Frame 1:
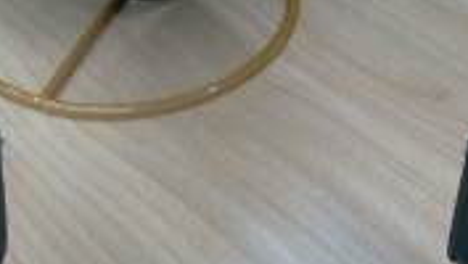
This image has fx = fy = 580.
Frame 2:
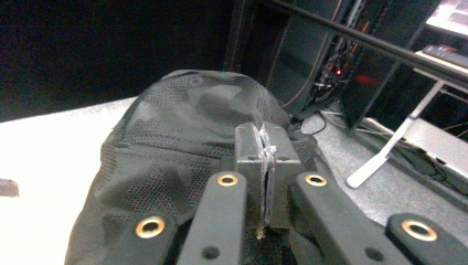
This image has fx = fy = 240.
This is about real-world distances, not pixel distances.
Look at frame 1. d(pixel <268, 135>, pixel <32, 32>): 11.3 cm
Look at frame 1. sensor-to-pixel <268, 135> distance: 21.0 cm
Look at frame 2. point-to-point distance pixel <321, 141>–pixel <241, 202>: 175.3 cm
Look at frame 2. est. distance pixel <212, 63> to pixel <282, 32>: 45.0 cm
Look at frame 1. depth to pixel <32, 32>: 24.1 cm
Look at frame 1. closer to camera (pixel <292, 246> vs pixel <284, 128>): Pixel <292, 246>
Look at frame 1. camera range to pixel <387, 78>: 23.3 cm
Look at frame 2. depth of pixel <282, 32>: 140.3 cm
